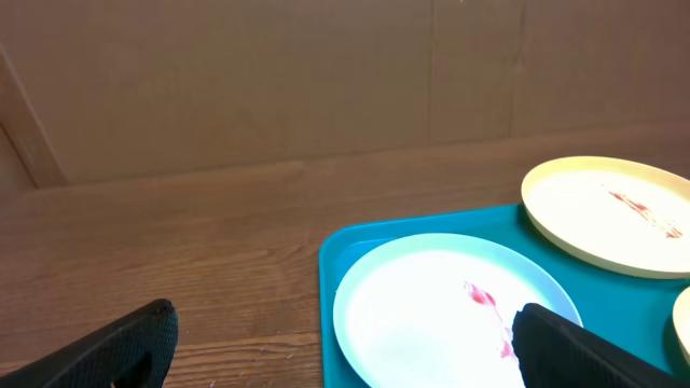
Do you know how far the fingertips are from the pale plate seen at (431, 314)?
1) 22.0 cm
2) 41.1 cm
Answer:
1) 22.0 cm
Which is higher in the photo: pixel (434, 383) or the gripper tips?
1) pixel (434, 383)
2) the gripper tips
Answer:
2) the gripper tips
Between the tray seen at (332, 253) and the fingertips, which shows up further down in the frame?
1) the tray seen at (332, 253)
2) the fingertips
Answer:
2) the fingertips
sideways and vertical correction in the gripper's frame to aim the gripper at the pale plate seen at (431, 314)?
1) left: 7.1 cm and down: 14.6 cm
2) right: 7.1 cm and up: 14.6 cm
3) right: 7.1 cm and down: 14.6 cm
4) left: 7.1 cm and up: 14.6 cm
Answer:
3) right: 7.1 cm and down: 14.6 cm
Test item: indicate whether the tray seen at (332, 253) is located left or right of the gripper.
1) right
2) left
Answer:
2) left
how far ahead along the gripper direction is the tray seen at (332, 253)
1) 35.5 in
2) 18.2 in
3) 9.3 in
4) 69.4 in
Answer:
3) 9.3 in
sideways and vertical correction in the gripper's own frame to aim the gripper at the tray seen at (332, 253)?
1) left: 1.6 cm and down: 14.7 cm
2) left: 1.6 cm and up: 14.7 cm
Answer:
1) left: 1.6 cm and down: 14.7 cm
